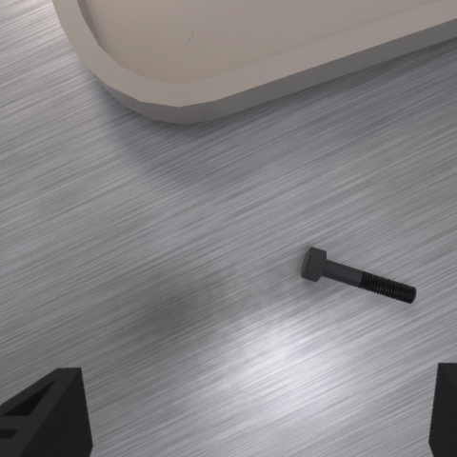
Forward distance along the tool axis, fingertips to the bolt?
8.3 centimetres forward.
I need to point straight at the spot at (307, 179). How much left/right, how much up/down?
Move the gripper 1.7 centimetres to the right and 1.2 centimetres up.
left or right of the jaws: the bolt
Right, that's it.
From the camera, how far is the spot at (307, 179)?
That's 17.4 centimetres.
